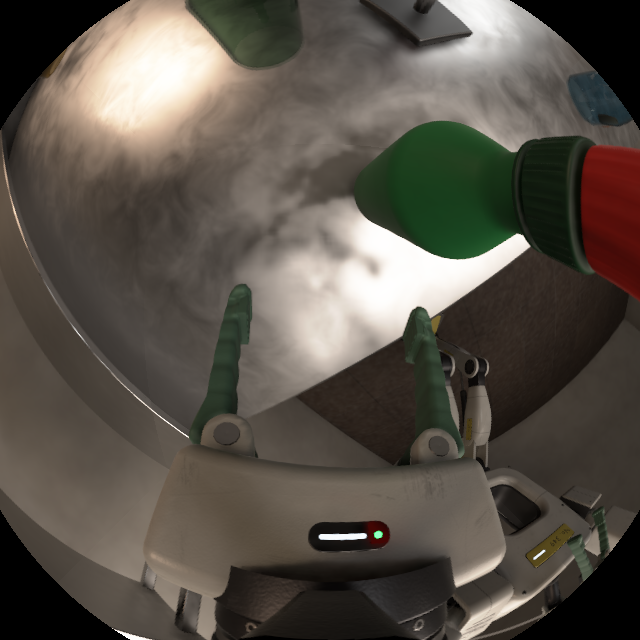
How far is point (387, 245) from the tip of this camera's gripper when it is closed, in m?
0.100

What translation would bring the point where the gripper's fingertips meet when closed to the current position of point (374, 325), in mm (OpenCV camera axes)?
(56, 13, 87)

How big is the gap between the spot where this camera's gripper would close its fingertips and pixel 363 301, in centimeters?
8.3

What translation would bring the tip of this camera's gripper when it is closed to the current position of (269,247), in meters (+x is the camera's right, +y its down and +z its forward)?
(-0.061, -0.069, 0.044)

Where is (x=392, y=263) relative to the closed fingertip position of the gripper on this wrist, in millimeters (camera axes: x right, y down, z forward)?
(68, -53, 48)

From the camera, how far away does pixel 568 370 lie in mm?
1558

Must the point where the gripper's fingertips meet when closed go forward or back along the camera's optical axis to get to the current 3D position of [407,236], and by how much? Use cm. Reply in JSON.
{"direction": "back", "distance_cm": 8.5}

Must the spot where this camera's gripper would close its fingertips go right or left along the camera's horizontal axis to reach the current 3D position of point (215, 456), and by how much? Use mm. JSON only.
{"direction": "left", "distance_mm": 37}

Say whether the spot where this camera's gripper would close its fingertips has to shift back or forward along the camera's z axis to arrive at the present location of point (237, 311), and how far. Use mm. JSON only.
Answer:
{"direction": "back", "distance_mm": 42}

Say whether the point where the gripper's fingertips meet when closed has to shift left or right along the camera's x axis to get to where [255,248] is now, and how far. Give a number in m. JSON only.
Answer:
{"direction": "left", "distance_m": 0.077}

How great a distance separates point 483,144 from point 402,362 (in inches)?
60.40

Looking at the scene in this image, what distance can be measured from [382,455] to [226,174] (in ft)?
8.907

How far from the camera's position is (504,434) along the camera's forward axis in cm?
210.3

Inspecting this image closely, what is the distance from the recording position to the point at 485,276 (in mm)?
223

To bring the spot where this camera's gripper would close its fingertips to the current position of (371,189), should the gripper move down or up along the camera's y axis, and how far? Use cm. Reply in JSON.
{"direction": "up", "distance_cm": 6.7}

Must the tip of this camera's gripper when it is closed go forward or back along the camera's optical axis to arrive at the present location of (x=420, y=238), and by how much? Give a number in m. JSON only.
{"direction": "back", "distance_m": 0.094}

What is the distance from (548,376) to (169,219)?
10.682 feet

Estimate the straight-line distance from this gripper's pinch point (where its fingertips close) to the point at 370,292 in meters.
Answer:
0.084

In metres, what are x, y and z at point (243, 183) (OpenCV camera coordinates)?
(-0.076, -0.136, 0.186)

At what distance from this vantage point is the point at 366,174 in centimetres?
12.4
